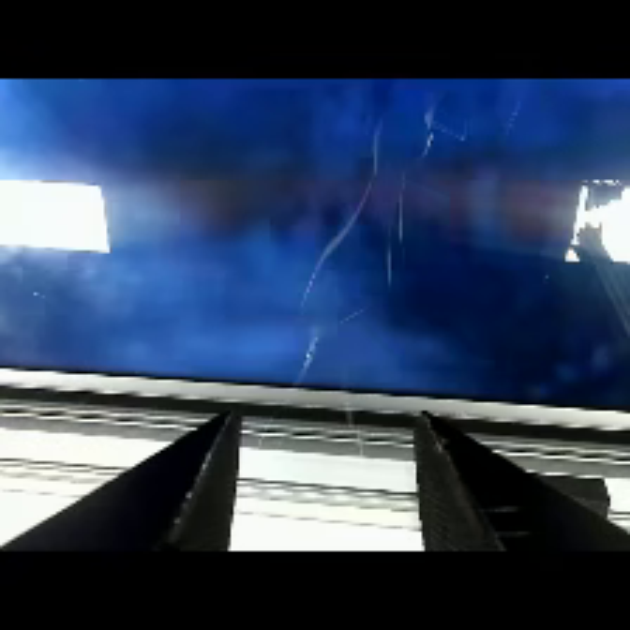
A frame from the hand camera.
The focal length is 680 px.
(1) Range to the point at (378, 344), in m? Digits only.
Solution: 0.332
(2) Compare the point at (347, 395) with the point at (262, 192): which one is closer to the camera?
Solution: point at (262, 192)
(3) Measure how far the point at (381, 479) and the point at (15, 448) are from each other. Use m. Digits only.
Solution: 0.218
